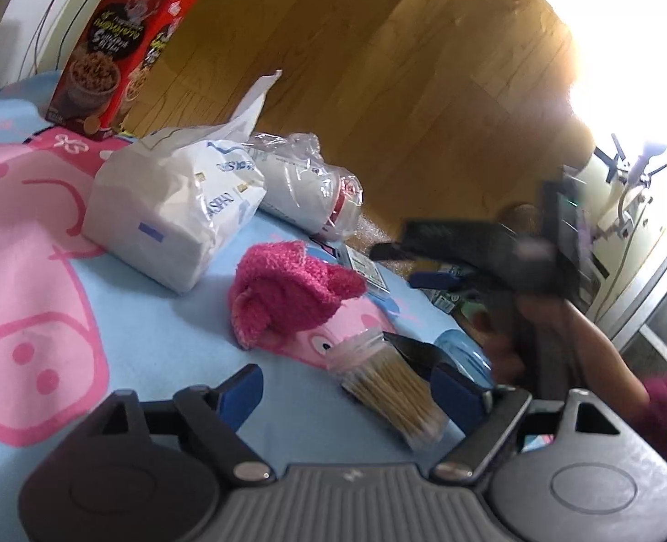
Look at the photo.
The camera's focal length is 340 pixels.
Q1. How far off is the spot at [344, 75] from whoever took this picture?
[A] 674 millimetres [B] 424 millimetres
A1. [B] 424 millimetres

Q2. What distance is the pink fuzzy sock seen at [294, 291] from the camera at?
[A] 110 millimetres [B] 196 millimetres
A2. [B] 196 millimetres

Q3. How far back from the lens is the spot at [154, 421]?
[A] 76 millimetres [B] 123 millimetres
A3. [A] 76 millimetres

Q4. Give me the depth of the spot at [96, 115].
[A] 871 millimetres [B] 265 millimetres [C] 481 millimetres
A4. [B] 265 millimetres

Q5. camera to the spot at [224, 242] distance pls
[A] 330 millimetres [B] 214 millimetres
A5. [B] 214 millimetres

Q6. Which is further into the scene, the spot at [316, 337] or the spot at [280, 296]?
[A] the spot at [280, 296] [B] the spot at [316, 337]
A6. [B] the spot at [316, 337]

Q7. Guess how far the spot at [68, 349] is from the lens.
[A] 73 millimetres [B] 108 millimetres
A7. [B] 108 millimetres

